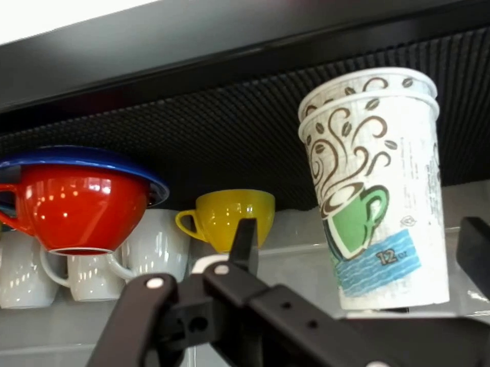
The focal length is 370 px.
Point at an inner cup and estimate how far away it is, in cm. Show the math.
Pixel: (364, 87)
Edges: (302, 101), (430, 78)
Size in pixels = √((430 - 302)² + (101 - 78)²) = 130 px
Actual size ≈ 7.4 cm
Distance = focal length · actual size / size in pixels = 370 · 7.4 / 130 = 21.1 cm
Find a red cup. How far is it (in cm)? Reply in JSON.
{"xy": [83, 209], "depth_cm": 26.8}
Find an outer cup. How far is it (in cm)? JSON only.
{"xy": [414, 194], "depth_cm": 19.7}
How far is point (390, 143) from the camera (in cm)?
19.8
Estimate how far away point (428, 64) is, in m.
0.20
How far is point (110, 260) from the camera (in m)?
0.43
